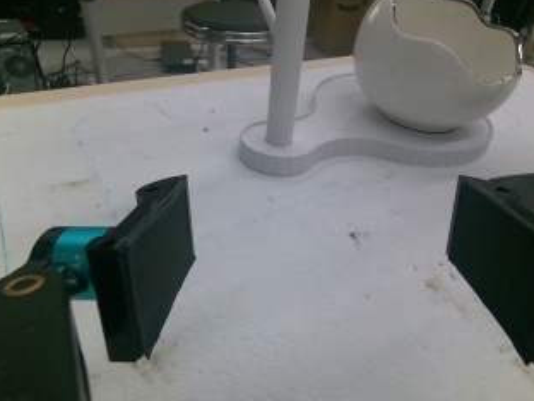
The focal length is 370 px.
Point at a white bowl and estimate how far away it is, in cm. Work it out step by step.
Position in the image: (437, 60)
Opposite edges: (356, 36), (512, 88)
Size in the image = √((512 − 356)² + (88 − 36)²) = 164 px
True size ≈ 12.5 cm
Depth = focal length × true size / size in the image = 370 × 12.5 / 164 = 28.2 cm
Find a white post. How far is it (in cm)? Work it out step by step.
Position in the image: (281, 93)
Opposite edges: (273, 66), (300, 69)
Size in the image = √((300 − 273)² + (69 − 66)²) = 27 px
True size ≈ 1.8 cm
Depth = focal length × true size / size in the image = 370 × 1.8 / 27 = 24.7 cm
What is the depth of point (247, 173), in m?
0.263
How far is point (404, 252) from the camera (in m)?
0.217
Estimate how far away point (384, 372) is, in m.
0.158
